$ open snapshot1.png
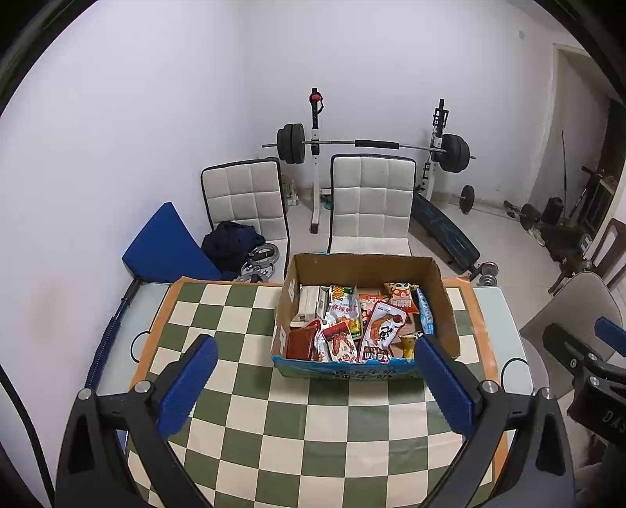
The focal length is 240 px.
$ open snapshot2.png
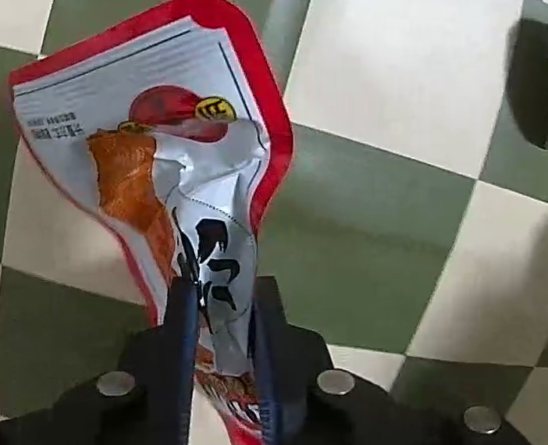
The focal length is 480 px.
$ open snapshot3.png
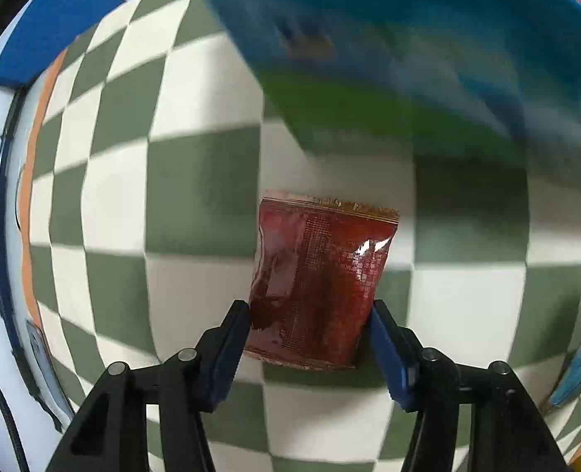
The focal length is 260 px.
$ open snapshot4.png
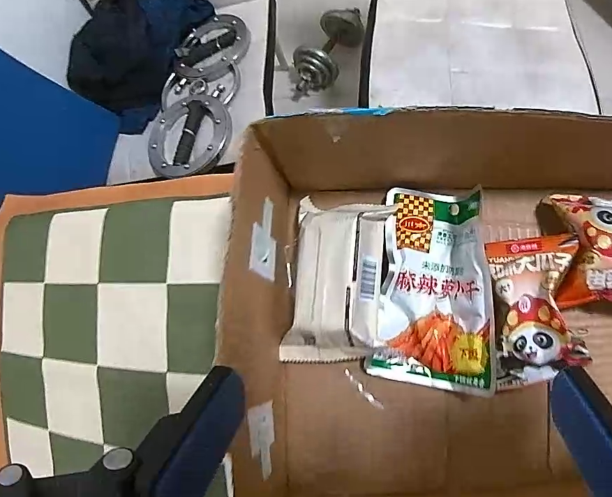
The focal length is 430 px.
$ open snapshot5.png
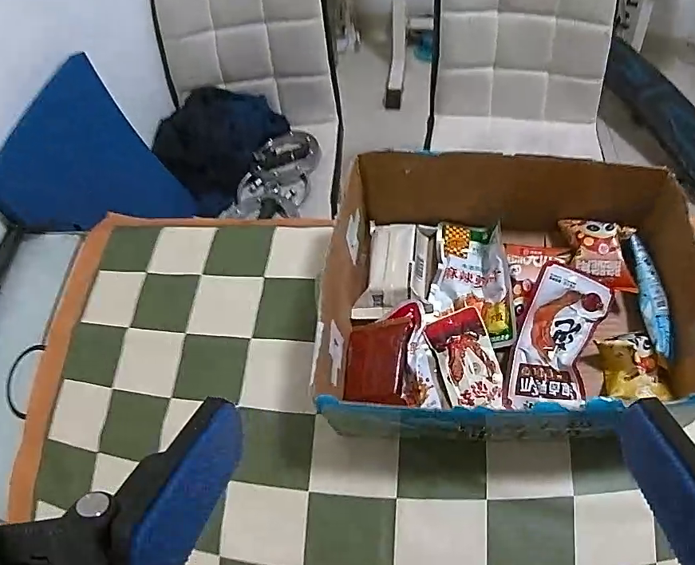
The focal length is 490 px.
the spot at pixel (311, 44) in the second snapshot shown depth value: 15 cm
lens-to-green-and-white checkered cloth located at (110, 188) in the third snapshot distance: 15 cm
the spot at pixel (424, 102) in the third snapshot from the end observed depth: 6 cm
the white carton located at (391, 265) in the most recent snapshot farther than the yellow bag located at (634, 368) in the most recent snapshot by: 10 cm
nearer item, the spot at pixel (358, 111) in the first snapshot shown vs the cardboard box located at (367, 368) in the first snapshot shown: the cardboard box located at (367, 368) in the first snapshot shown
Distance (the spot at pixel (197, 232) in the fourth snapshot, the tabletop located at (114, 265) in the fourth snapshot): 9 cm
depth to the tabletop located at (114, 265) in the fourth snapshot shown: 37 cm
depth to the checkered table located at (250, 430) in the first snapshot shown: 36 cm
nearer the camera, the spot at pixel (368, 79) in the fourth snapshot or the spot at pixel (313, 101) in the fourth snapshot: the spot at pixel (368, 79) in the fourth snapshot
